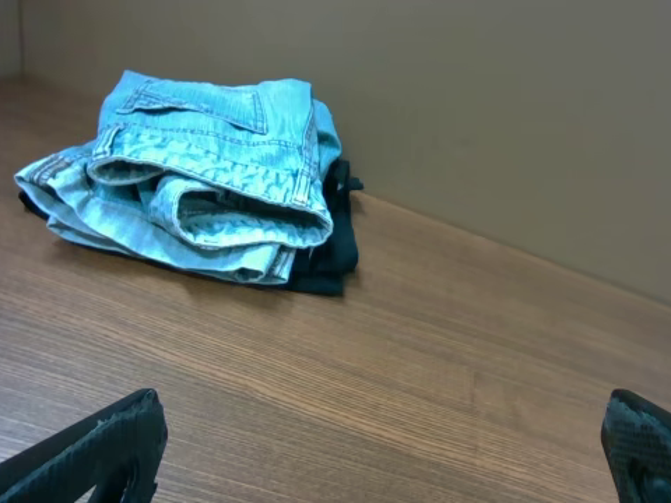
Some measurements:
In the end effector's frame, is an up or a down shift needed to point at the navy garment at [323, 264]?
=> Down.
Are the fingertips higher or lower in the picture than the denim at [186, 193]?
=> Lower.
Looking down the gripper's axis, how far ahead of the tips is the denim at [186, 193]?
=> 27.0 cm.
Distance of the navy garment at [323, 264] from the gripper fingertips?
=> 32.0 cm.
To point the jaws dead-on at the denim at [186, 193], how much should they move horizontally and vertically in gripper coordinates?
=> 15.9 cm left and 4.3 cm down.
